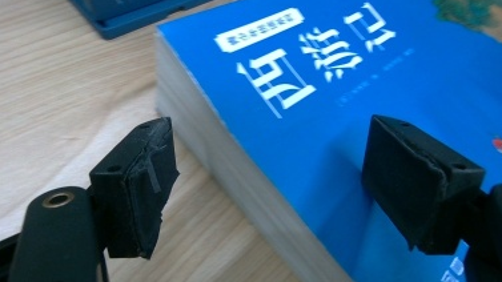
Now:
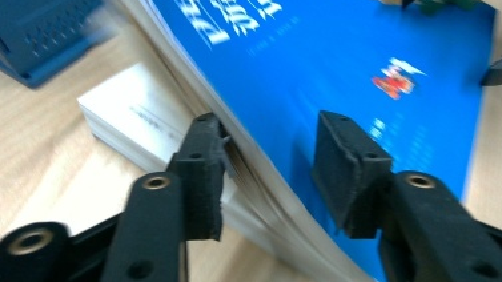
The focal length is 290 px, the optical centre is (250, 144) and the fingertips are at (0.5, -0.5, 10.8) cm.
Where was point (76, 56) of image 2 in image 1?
[170, 12]
